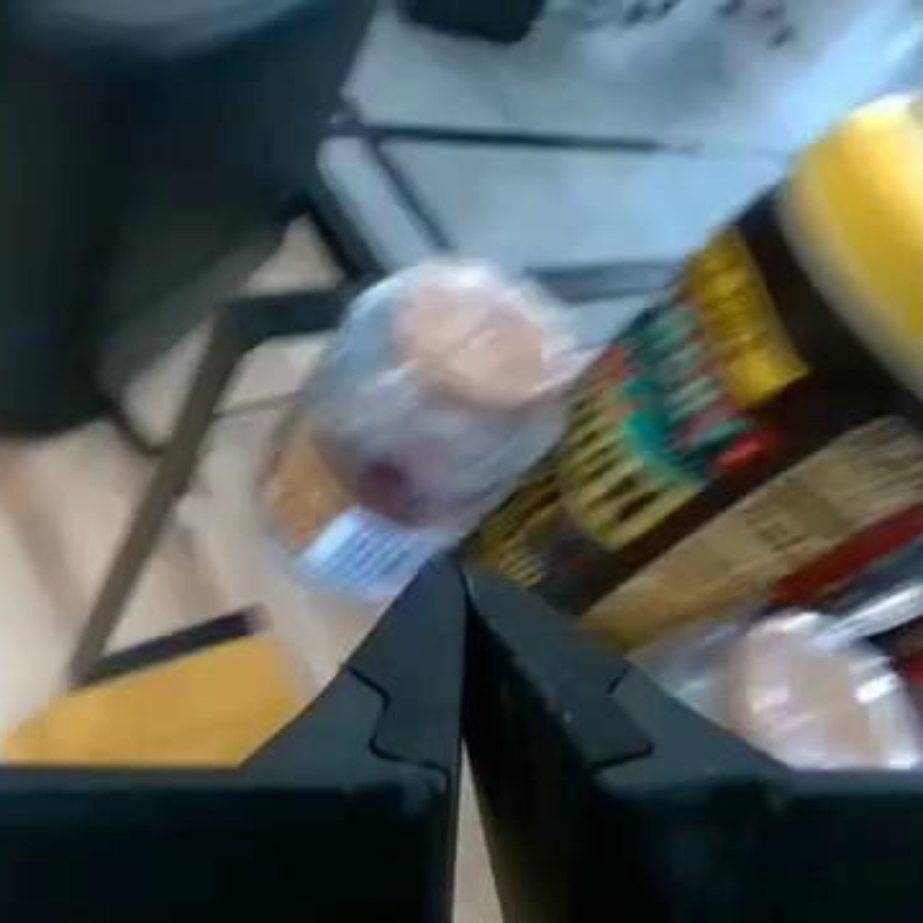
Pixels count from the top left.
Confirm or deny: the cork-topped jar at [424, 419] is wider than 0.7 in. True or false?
True
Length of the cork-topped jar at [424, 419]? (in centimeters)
It's about 6.3 cm long.
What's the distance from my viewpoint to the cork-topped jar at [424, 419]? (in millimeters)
Maybe 126 mm.
